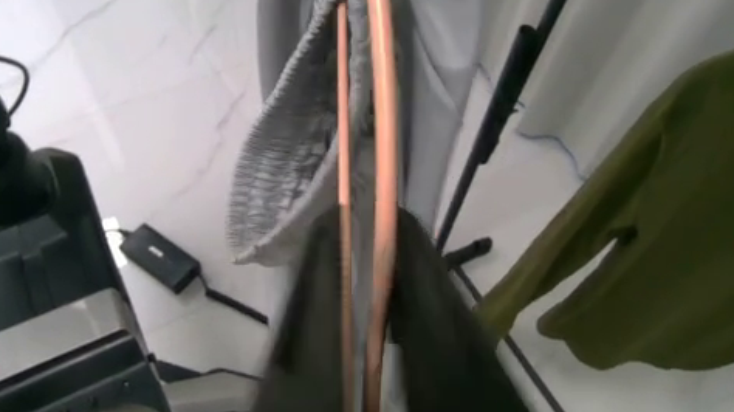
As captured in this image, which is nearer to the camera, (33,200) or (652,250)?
(33,200)

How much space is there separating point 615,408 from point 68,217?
3.987 feet

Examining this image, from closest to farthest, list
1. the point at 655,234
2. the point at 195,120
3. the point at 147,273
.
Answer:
the point at 655,234 → the point at 147,273 → the point at 195,120

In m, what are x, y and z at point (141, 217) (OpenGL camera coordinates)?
(-0.617, -0.031, -1.309)

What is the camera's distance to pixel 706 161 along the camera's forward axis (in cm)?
50.4

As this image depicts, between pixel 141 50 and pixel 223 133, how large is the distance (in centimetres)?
48.6

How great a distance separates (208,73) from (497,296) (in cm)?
126.4

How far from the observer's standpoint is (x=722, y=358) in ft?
2.482

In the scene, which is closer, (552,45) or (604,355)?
(604,355)

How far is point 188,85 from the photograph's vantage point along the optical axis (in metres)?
1.589

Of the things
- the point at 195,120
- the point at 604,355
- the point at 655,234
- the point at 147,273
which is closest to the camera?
the point at 655,234

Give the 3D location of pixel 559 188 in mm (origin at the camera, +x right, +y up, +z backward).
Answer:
(567, 51, -1541)

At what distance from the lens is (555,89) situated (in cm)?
152.1

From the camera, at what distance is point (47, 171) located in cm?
51.6

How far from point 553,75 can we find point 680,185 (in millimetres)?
1046

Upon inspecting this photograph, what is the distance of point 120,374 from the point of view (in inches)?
17.79

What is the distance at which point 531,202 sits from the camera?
150.8 centimetres

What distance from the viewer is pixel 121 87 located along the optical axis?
1.558 m

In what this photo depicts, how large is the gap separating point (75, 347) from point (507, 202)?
1.266 m

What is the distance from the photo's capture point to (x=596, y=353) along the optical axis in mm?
804

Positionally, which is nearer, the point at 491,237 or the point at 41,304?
the point at 41,304

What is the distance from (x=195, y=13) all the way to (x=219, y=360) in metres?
1.282

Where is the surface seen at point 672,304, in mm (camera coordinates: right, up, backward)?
(399, -130, -681)
